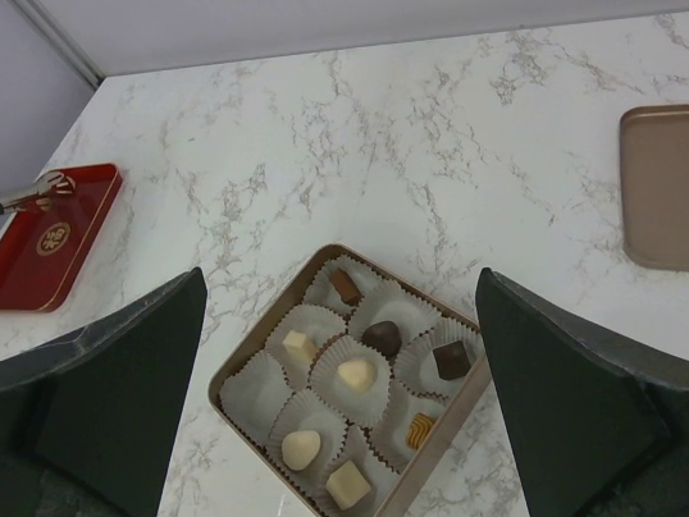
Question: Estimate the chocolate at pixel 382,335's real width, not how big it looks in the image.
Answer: 32 mm

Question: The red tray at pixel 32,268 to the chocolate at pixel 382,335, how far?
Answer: 526 mm

